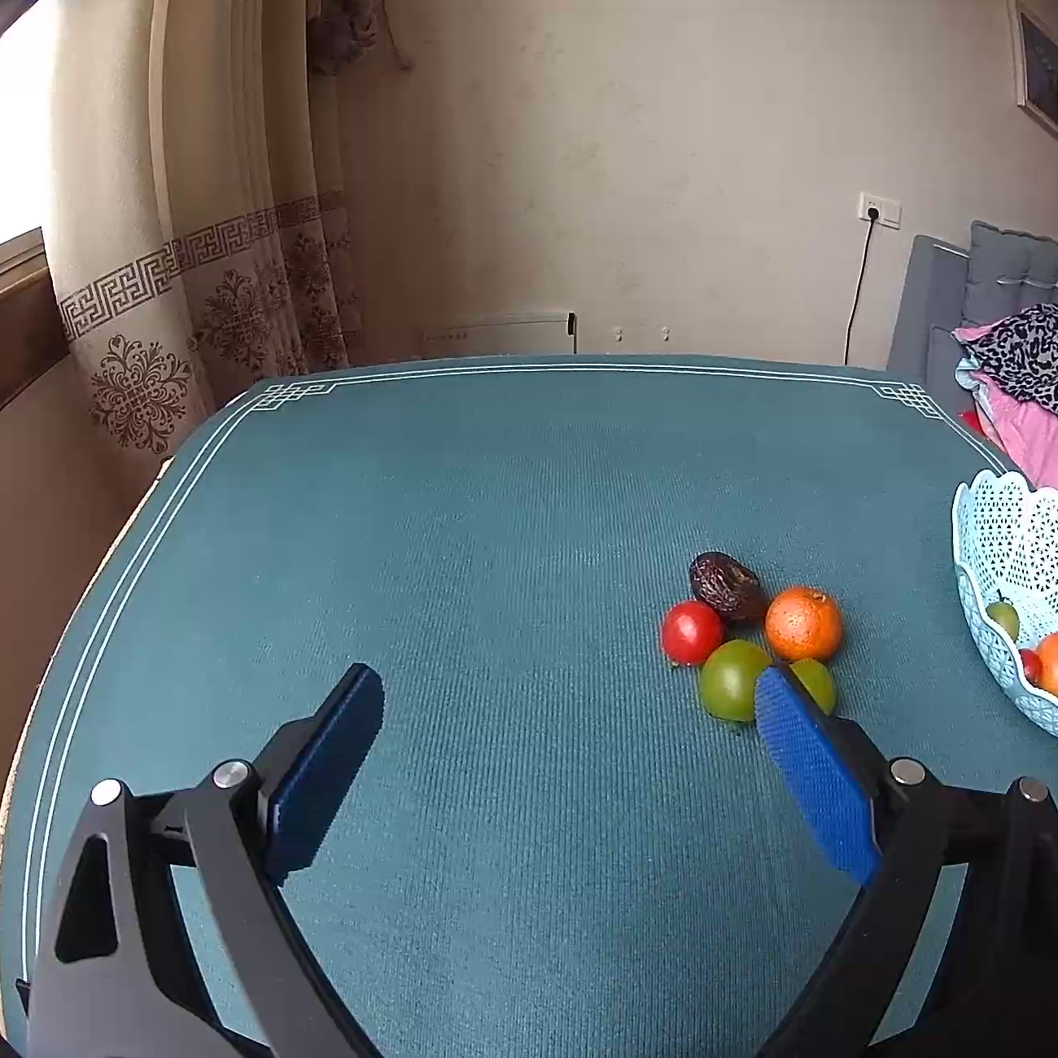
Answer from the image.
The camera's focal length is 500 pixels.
Planning a pinch grasp on the red tomato @ (690, 630): how wide is it?
2.8 cm
